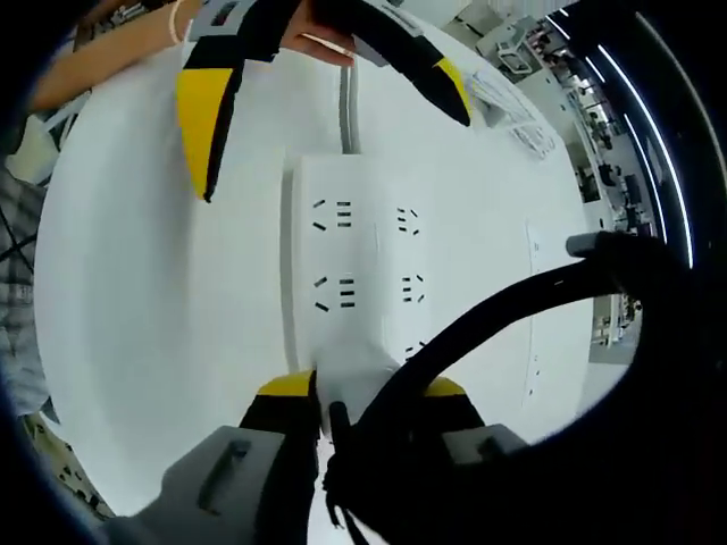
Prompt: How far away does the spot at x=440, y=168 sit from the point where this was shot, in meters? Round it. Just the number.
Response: 0.22

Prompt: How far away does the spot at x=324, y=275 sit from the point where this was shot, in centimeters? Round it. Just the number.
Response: 13

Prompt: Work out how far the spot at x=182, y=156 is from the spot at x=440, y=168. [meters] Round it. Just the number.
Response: 0.23

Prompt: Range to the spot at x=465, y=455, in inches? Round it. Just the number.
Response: 2

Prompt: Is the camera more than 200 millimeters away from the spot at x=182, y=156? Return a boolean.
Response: False

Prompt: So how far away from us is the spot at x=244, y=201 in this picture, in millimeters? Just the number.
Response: 140

